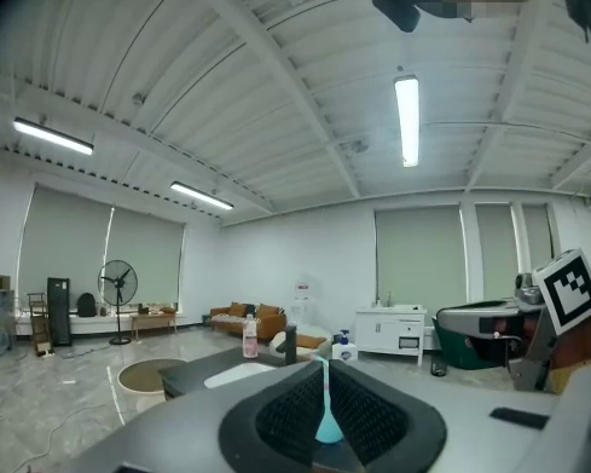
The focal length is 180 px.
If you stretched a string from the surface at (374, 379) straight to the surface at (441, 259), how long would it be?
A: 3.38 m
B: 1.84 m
A: 3.38 m
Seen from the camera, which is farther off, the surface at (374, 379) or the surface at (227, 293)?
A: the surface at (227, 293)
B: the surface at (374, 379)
A: the surface at (227, 293)
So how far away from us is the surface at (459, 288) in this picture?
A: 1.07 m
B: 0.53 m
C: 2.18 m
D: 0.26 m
C: 2.18 m
